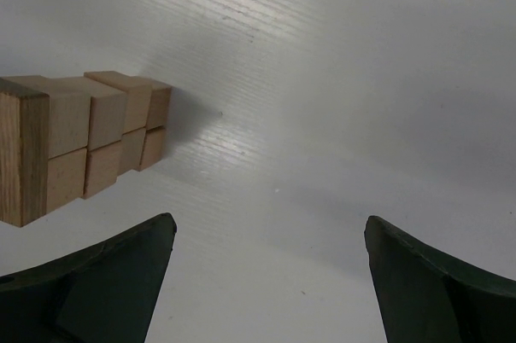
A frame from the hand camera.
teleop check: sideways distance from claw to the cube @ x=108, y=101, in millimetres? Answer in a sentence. I need to move sideways to line up with the cube @ x=108, y=101, and the move is 88 mm to the left.
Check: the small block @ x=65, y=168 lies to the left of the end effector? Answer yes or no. yes
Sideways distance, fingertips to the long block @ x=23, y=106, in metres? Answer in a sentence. I need to move sideways to line up with the long block @ x=23, y=106, and the move is 0.093 m to the left.
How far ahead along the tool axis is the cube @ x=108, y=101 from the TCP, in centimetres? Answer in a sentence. The approach depth from the fingertips to the cube @ x=108, y=101 is about 6.7 cm.
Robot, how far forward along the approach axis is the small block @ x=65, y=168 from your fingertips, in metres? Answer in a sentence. The along-axis distance from the fingertips to the small block @ x=65, y=168 works out to 0.027 m.
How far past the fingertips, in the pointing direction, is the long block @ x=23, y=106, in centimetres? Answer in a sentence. Measured along the approach axis, the fingertips are short of the long block @ x=23, y=106 by 2.1 cm.
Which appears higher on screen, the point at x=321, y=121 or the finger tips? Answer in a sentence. In the picture, the point at x=321, y=121 appears higher than the finger tips.
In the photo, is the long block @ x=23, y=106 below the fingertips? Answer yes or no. No.
